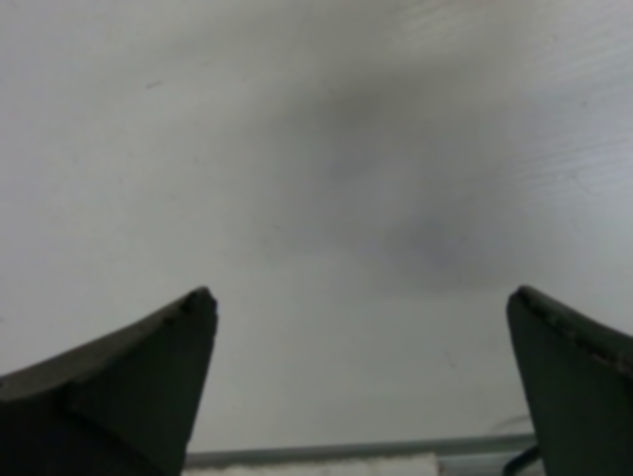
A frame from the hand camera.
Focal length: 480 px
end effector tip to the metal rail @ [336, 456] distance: 25.5 cm.
